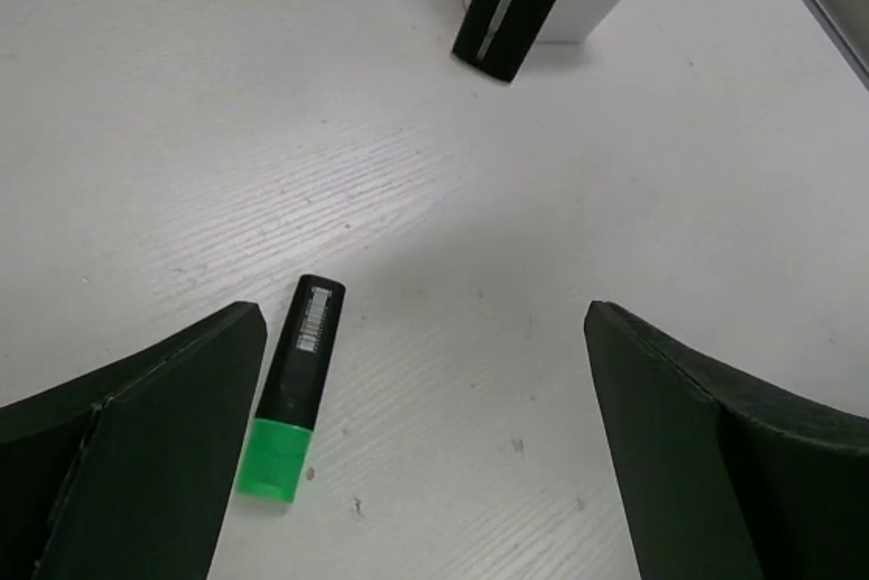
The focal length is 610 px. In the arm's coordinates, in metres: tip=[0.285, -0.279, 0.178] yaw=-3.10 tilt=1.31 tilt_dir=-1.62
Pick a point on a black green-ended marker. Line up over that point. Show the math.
Black green-ended marker: at (298, 371)
Spot straight below the gripper: (323, 409)
Error right in the image ~ -0.014 m
Error up in the image ~ 0.015 m
Image right, in the arm's axes = (cos(yaw), sin(yaw)) = (cos(-3.10), sin(-3.10)) = (-0.999, -0.042)
Image up, in the arm's axes = (-sin(yaw), cos(yaw)) = (0.042, -0.999)
Move = error right * image right + error up * image up = -0.014 * (-0.999, -0.042) + 0.015 * (0.042, -0.999) = (0.015, -0.014) m
Goal = tip + move = (0.285, -0.279) + (0.015, -0.014) = (0.300, -0.293) m
Distance to move = sqrt(0.015**2 + (-0.014)**2) = 0.021 m
Lined up already (within 0.02 m)? 0.021 >= 0.02, so no
